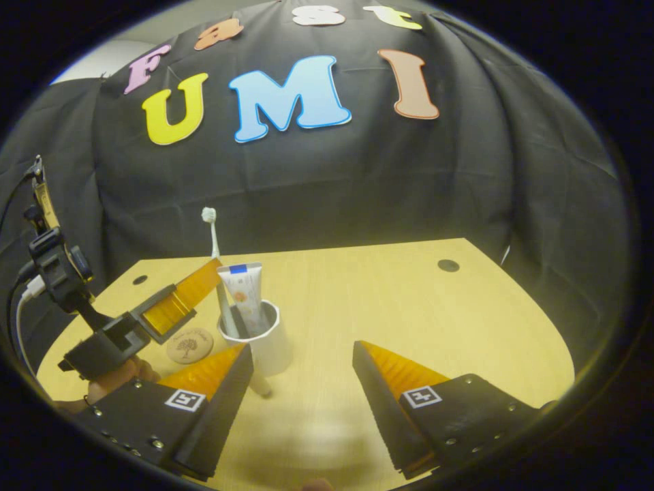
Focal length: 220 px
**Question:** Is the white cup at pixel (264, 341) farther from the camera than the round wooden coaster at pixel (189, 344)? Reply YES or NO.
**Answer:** NO

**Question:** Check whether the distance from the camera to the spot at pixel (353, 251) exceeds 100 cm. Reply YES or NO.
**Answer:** NO

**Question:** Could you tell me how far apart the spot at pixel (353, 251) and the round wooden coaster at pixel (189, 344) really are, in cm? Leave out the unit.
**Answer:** 42.7

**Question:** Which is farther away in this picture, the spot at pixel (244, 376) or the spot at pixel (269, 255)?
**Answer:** spot at pixel (269, 255)

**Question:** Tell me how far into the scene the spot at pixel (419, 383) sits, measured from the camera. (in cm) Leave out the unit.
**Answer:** 8.0

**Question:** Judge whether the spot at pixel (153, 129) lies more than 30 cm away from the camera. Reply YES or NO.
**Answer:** YES

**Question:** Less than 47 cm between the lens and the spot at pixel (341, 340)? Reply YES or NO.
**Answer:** YES

